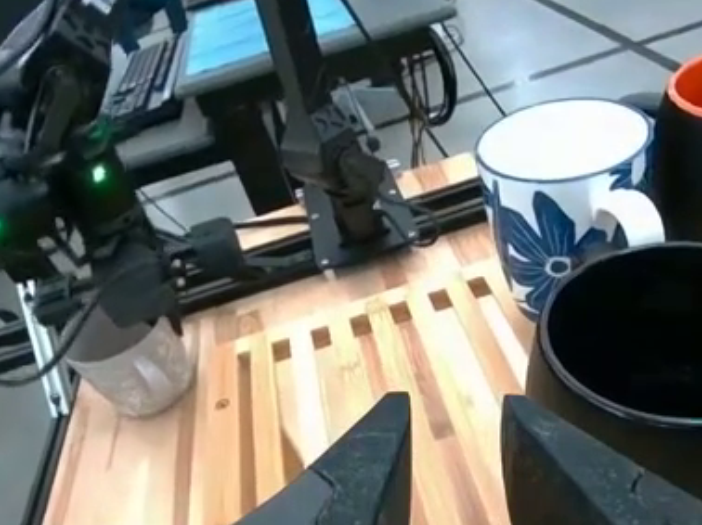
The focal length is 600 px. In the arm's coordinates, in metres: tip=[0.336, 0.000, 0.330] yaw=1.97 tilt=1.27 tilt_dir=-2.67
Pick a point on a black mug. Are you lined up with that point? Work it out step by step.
Black mug: pixel (682, 381)
Where the gripper would land if lowered straight down: below the image
Gap right in the image ≈ 0.084 m
Gap up in the image ≈ 0.107 m
Image right, in the arm's axes = (cos(yaw), sin(yaw)) = (cos(1.97), sin(1.97)) = (-0.389, 0.921)
Image up, in the arm's axes = (-sin(yaw), cos(yaw)) = (-0.921, -0.389)
Move = gap right × image right + gap up × image up = 0.084 × (-0.389, 0.921) + 0.107 × (-0.921, -0.389) = (-0.131, 0.036) m
Target = tip + move = (0.336, 0.000) + (-0.131, 0.036) = (0.205, 0.036) m
Distance to move = √((-0.131)² + 0.036²) = 0.136 m
Lined up (within 0.02 m)? 0.136 ≥ 0.02, so no
